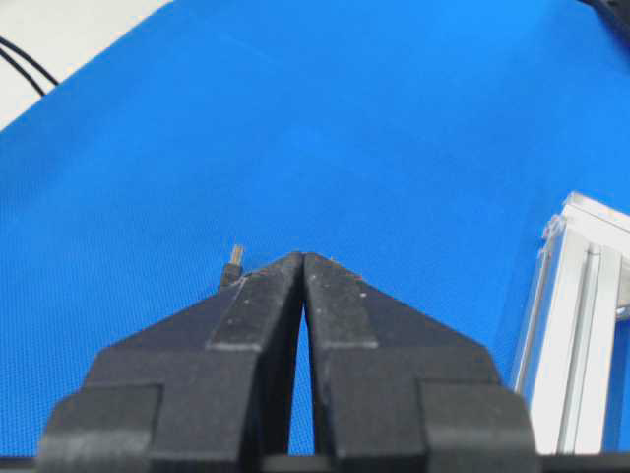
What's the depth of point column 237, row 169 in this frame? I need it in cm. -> The camera is 30.5 cm from point column 237, row 169.
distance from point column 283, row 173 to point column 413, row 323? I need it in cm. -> 22.4 cm or so.
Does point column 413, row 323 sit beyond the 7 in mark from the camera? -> No
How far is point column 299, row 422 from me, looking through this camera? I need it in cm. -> Point column 299, row 422 sits about 24.3 cm away.
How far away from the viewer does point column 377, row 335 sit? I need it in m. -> I'd say 0.086 m.
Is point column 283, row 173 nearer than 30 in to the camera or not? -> Yes
